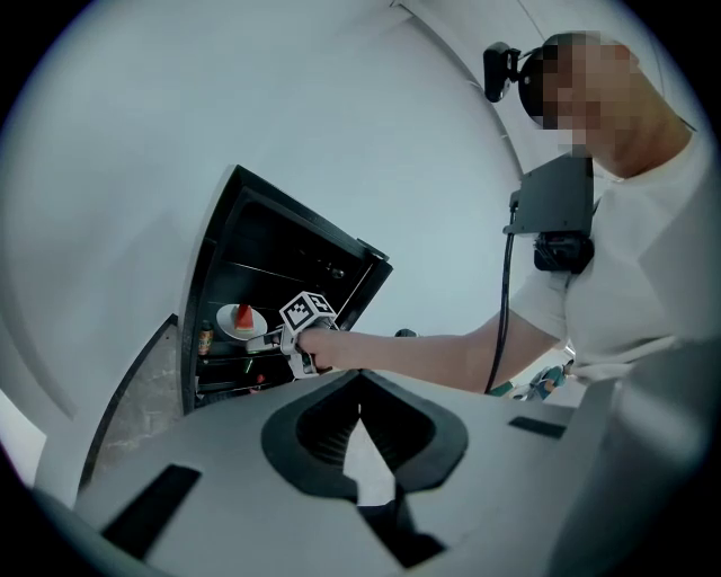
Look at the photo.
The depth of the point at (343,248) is 38.1 centimetres.
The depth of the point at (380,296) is 130.4 centimetres.
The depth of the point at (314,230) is 30.8 centimetres.
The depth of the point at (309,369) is 31.0 centimetres.
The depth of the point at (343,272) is 48.1 centimetres.
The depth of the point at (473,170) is 103.9 centimetres.
